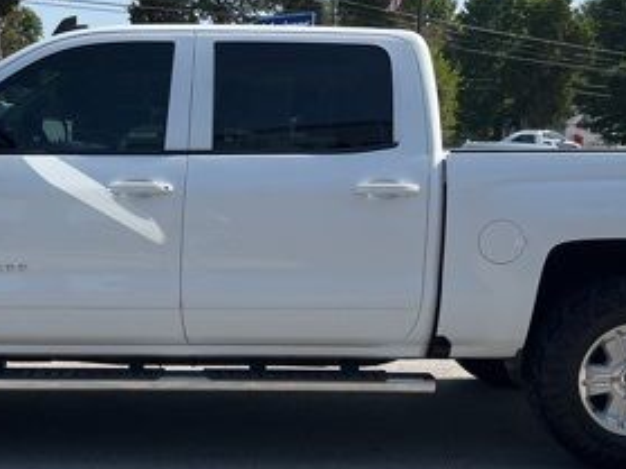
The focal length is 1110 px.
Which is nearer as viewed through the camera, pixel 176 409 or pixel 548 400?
pixel 548 400

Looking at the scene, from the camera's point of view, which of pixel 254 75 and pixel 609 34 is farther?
pixel 609 34

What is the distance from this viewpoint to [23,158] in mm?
5150

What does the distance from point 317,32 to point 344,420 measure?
2.26 metres

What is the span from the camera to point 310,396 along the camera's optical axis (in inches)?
277

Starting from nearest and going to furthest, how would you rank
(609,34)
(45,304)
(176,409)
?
(45,304), (176,409), (609,34)

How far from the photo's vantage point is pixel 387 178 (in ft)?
17.2

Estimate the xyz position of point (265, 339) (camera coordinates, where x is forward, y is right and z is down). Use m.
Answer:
(5.29, -0.23, 0.51)

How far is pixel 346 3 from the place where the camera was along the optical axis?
213 ft

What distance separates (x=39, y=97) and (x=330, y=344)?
1835 mm

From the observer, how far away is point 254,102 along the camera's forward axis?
536 cm

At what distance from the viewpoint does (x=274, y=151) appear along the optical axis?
5.30m

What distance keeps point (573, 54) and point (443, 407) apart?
7826 cm

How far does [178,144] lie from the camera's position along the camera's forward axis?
17.2 feet

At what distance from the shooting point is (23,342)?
17.1 ft

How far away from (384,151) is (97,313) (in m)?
1.56

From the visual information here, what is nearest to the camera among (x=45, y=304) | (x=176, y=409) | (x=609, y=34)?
(x=45, y=304)

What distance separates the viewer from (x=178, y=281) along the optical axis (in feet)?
16.9

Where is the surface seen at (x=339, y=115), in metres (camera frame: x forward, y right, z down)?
(5.41, 0.13, -0.57)

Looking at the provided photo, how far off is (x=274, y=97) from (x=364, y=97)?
0.44 metres

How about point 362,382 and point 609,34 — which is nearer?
point 362,382

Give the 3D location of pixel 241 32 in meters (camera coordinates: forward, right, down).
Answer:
(5.47, -0.36, -0.99)

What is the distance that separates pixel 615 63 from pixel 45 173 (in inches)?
2987
